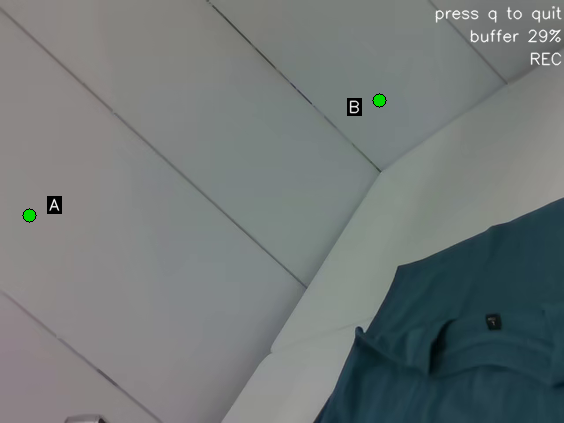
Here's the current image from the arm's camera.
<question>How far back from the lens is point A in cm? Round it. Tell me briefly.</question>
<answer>Estimated at 101 centimetres.</answer>
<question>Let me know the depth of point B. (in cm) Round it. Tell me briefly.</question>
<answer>126 centimetres or so.</answer>
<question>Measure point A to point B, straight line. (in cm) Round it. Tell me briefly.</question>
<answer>Looks like 79 centimetres.</answer>
